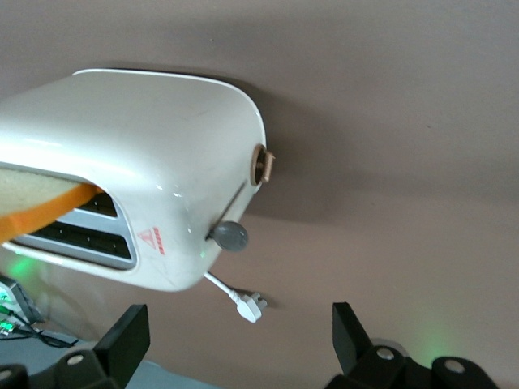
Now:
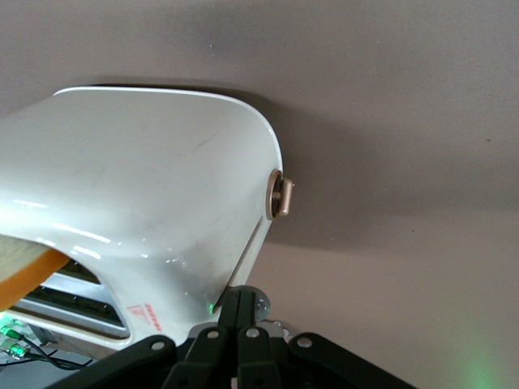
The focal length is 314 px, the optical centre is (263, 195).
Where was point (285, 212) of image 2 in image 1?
[266, 179]
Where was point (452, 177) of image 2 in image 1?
[403, 157]
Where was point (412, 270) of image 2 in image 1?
[373, 240]
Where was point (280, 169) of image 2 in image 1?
[263, 144]
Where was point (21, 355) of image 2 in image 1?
[10, 330]
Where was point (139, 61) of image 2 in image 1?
[149, 50]
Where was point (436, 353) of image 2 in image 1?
[394, 320]
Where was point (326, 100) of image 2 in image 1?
[303, 89]
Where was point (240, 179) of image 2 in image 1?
[230, 143]
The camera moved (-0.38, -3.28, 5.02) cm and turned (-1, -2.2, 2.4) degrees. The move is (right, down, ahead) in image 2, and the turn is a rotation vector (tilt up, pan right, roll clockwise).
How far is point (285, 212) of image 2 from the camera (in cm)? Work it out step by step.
In image 1: (266, 179)
Lens distortion: small
With the camera's turn undone = (266, 179) rotated by (1, 2.2, -2.4) degrees = (277, 173)
Disparity in y = 173 - 212 = -39 px
Pixels from centre = 173 - 195 = -22 px
Depth = (focal length · move down - pixels from centre · move ahead) / disparity = (314 · (-3.28) - (-22) · 5.02) / (-39) = (-1029.92 - (-110.44)) / (-39) = -919.48 / (-39) = 23.6 cm
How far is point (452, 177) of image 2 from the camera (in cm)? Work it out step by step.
In image 1: (403, 157)
Lens distortion: small
With the camera's turn undone = (403, 157) rotated by (1, 2.2, -2.4) degrees = (416, 144)
Disparity in x = 416 - 452 = -36 px
Pixels from centre = 416 - 263 = 153 px
Depth = (focal length · move right - pixels from centre · move ahead) / disparity = (314 · (-0.38) - 153 · 5.02) / (-36) = (-119.32 - 768.06) / (-36) = -887.38 / (-36) = 24.6 cm
